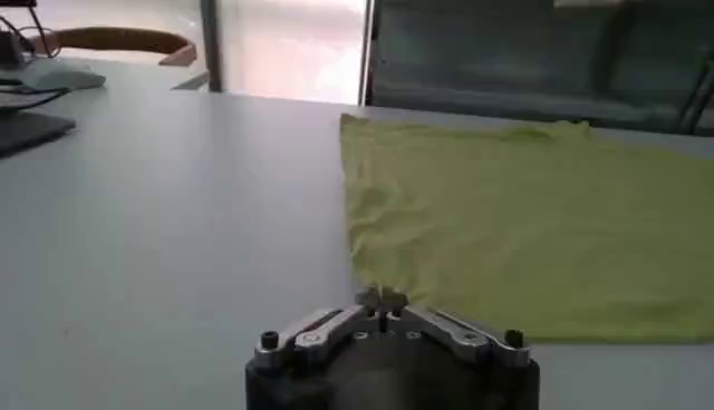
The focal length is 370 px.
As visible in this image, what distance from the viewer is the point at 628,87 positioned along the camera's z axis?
1.292 m

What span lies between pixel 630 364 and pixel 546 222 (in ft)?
0.495

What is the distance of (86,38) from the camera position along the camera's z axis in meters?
1.493

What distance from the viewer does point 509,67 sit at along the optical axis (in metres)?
1.448

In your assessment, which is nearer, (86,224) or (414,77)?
(86,224)

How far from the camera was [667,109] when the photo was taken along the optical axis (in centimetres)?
112.6

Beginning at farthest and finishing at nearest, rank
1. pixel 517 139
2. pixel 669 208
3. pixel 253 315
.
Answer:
pixel 517 139 → pixel 669 208 → pixel 253 315

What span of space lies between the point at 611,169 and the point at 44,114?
0.726 meters

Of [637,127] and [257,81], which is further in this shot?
[257,81]

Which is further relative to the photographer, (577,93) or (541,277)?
(577,93)

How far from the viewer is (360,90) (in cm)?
109.2

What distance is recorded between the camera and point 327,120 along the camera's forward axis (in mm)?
543

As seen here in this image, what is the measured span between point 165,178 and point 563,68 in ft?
5.192

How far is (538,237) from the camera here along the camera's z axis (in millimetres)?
304

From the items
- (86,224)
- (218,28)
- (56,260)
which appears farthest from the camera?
(218,28)

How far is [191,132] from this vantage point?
1.485 feet

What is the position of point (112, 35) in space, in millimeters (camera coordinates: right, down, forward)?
(-1024, -727, 1519)

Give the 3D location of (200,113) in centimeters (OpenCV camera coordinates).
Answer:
(-22.5, -13.8, 52.3)

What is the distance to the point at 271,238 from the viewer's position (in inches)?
10.74

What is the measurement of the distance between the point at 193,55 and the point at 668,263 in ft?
5.238

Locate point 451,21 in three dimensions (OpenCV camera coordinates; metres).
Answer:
(0.348, -0.703, 1.368)

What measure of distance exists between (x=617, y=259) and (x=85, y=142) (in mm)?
528

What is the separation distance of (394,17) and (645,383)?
1.426 metres
